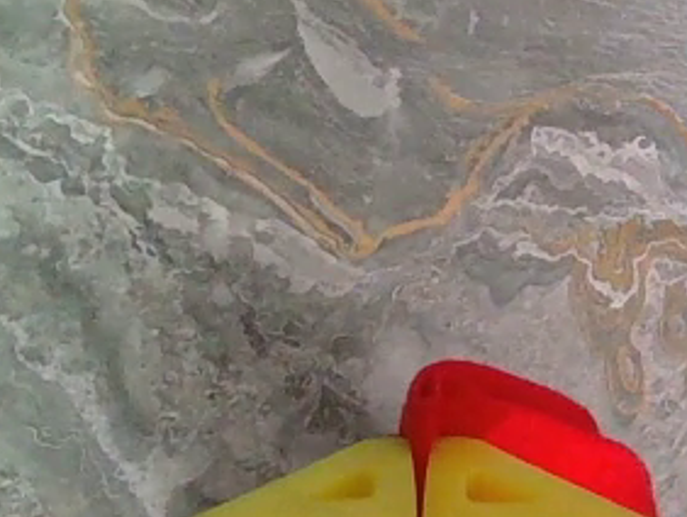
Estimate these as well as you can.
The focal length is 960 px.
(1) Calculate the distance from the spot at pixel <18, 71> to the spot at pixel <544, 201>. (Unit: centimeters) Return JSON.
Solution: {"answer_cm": 11.9}
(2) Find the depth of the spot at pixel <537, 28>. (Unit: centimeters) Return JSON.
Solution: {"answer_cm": 21.9}
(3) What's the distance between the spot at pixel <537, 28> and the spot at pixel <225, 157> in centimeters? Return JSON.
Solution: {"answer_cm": 7.9}
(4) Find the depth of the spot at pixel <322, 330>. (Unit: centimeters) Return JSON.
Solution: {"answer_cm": 21.2}
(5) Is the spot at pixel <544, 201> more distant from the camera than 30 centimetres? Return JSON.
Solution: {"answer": false}
